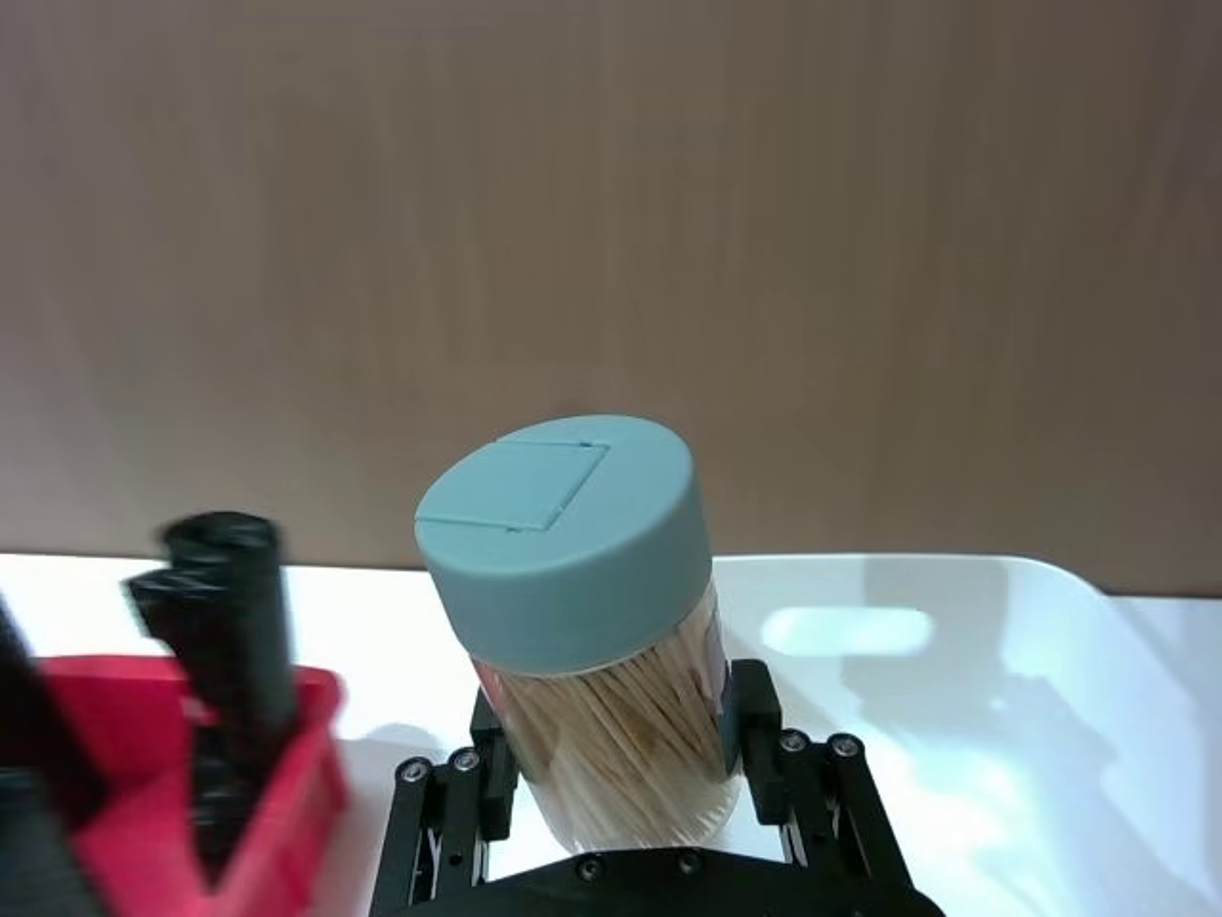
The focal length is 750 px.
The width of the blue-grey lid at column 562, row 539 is 4 cm.
